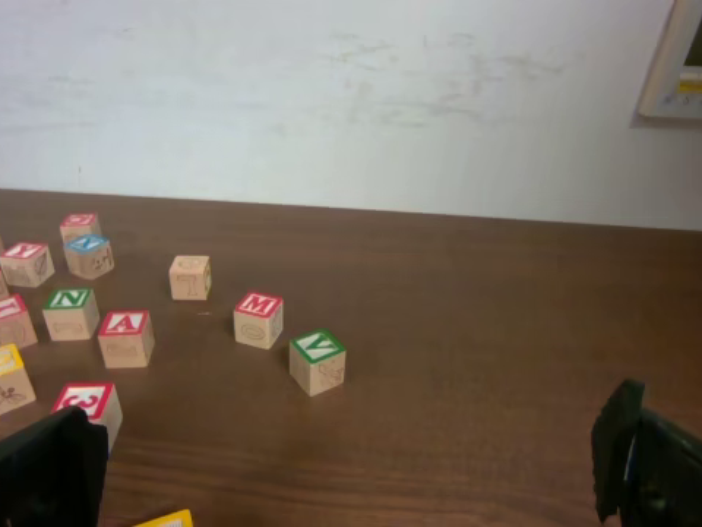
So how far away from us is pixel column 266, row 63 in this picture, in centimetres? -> 55.0 centimetres
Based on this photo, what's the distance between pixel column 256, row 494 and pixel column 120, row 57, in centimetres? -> 51.4 centimetres
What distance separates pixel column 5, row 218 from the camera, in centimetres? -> 54.1 centimetres
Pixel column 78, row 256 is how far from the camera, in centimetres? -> 43.0 centimetres
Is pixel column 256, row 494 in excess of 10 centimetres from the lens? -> yep
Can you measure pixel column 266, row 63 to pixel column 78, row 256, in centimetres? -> 30.2 centimetres
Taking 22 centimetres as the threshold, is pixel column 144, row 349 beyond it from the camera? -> yep
